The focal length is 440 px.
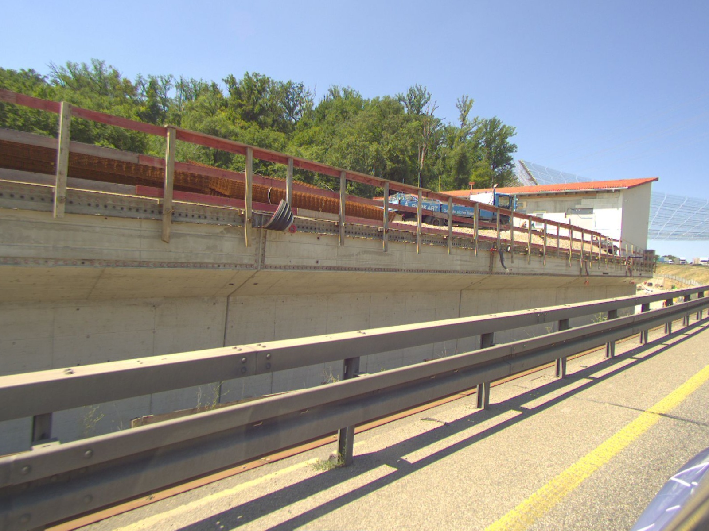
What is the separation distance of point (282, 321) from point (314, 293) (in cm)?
122

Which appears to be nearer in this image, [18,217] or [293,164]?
[18,217]

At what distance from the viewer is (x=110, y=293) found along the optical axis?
790cm

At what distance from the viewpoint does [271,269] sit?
9339 millimetres

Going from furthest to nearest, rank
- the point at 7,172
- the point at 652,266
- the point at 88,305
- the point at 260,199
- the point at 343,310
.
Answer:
the point at 652,266 → the point at 343,310 → the point at 260,199 → the point at 88,305 → the point at 7,172

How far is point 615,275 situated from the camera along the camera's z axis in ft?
93.4

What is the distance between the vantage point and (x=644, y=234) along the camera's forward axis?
120 feet

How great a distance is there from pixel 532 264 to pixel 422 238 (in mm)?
7750

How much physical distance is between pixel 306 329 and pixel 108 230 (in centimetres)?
578

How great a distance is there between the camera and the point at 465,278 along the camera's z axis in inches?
621

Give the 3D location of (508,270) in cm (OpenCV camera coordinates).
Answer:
(541, 17, 1588)

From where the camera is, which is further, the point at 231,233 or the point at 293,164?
the point at 293,164

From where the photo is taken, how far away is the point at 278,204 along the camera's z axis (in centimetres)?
902

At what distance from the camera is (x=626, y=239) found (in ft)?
105

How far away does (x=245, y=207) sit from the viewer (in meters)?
8.65

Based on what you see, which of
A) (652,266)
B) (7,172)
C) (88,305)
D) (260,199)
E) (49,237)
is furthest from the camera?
(652,266)

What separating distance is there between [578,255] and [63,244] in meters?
22.7

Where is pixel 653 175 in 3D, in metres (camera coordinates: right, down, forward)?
(25.29, -7.39, 38.61)

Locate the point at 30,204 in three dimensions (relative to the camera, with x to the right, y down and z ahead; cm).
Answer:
(-476, -86, 621)

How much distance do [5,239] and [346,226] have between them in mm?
6873

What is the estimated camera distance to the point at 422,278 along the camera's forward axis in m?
13.8

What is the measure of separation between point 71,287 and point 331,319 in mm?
6555

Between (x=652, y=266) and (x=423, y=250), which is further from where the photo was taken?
(x=652, y=266)
